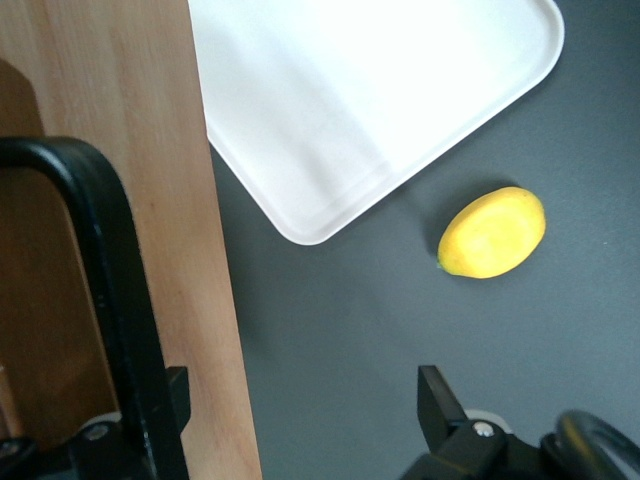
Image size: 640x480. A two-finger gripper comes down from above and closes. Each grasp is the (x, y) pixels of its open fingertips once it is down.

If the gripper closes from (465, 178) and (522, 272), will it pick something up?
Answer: Yes

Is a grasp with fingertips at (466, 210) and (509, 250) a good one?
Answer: No

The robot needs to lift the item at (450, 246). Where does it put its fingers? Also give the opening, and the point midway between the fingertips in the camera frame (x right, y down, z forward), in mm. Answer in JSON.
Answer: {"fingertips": [[454, 194], [521, 266]], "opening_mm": 78, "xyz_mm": [129, -8, 304]}

